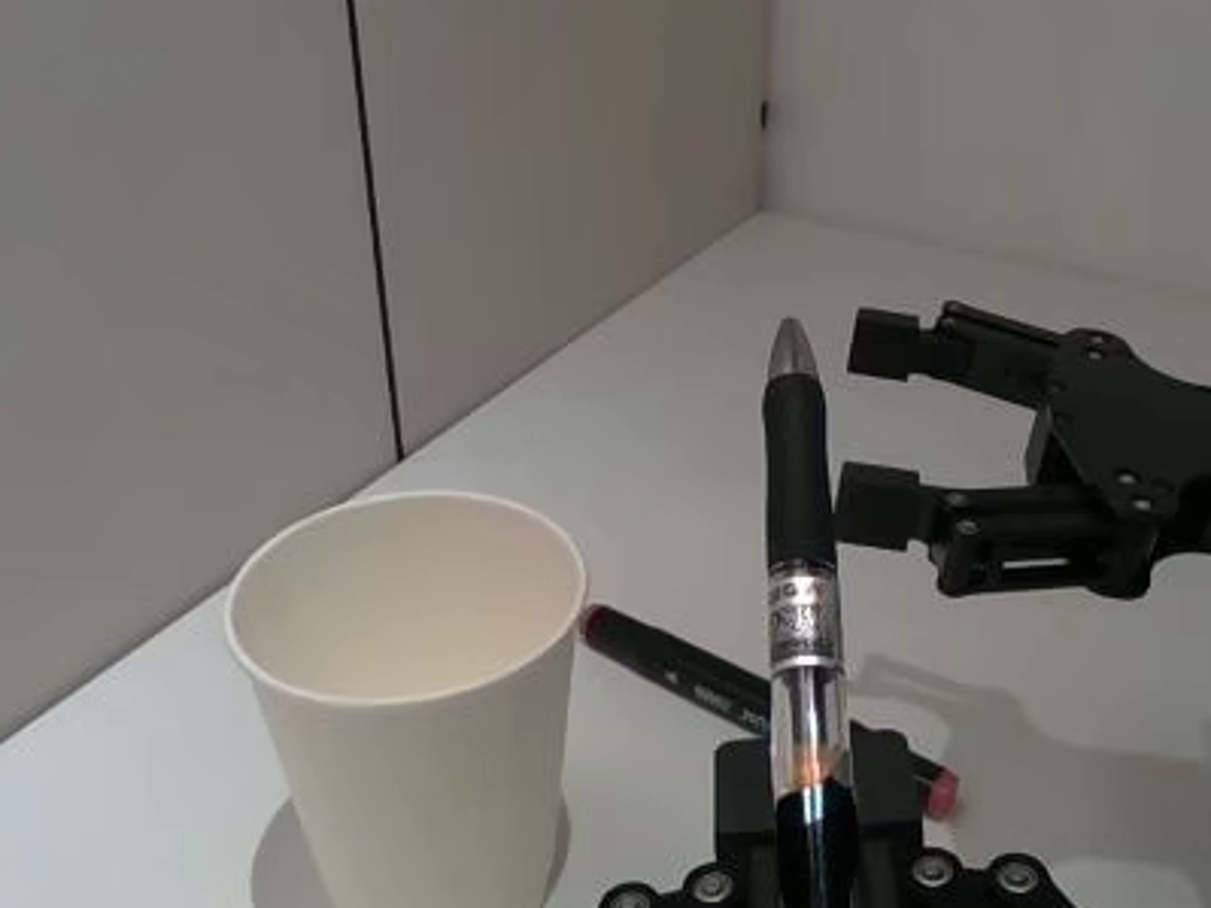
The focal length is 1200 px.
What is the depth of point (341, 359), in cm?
51.6
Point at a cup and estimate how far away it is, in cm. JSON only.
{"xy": [402, 627], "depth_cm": 35.1}
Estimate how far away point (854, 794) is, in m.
0.160
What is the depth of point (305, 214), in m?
0.477
